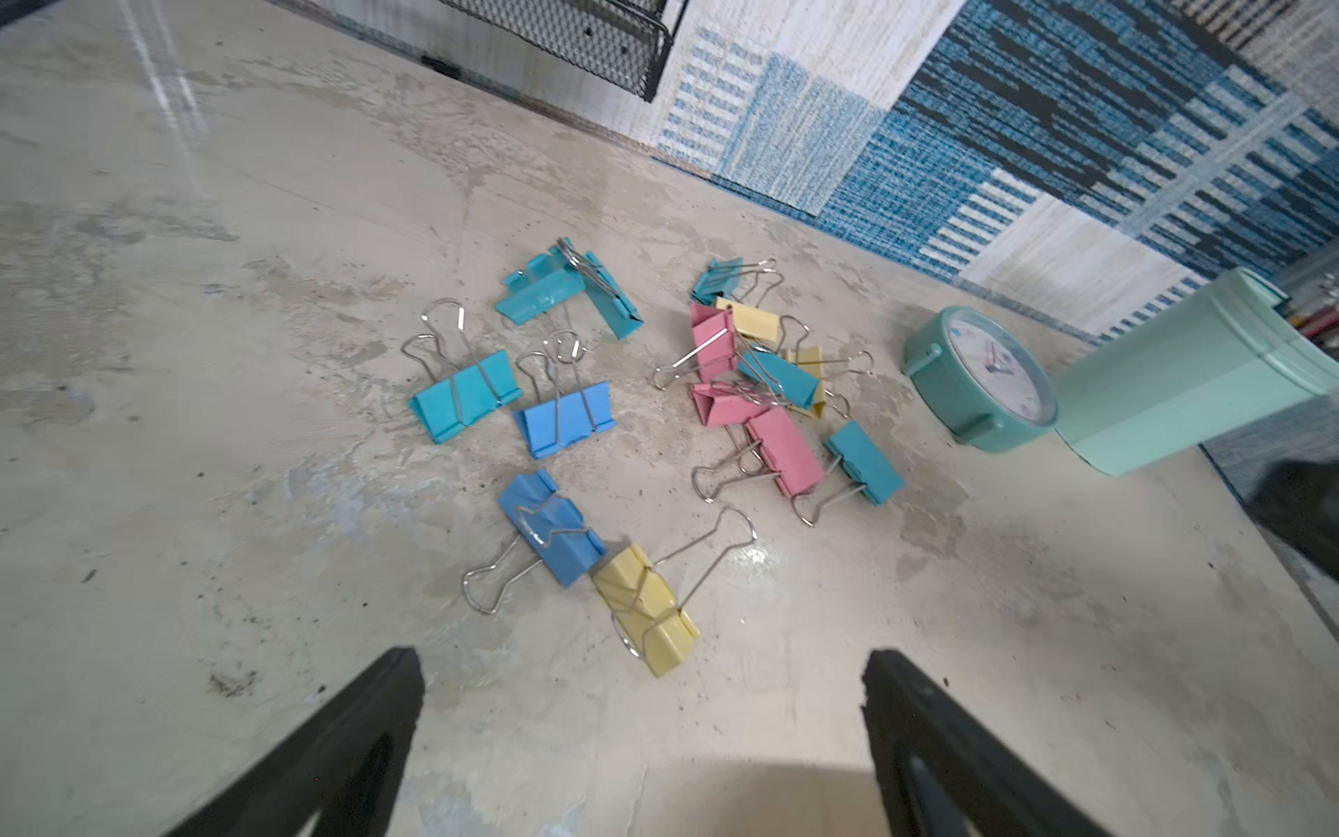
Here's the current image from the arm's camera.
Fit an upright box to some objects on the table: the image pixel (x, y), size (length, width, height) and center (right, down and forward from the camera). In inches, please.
- blue binder clip: [458, 398]; [2.5, 2.0, 0.7]; [-4.5, -0.9, 9.1] in
- blue binder clip: [548, 427]; [2.7, 2.0, 0.7]; [-2.5, -0.7, 10.0] in
- blue binder clip: [549, 280]; [1.6, 1.0, 1.8]; [-2.9, -2.7, 10.4] in
- blue binder clip: [618, 311]; [2.0, 1.4, 1.8]; [-1.7, -2.7, 11.1] in

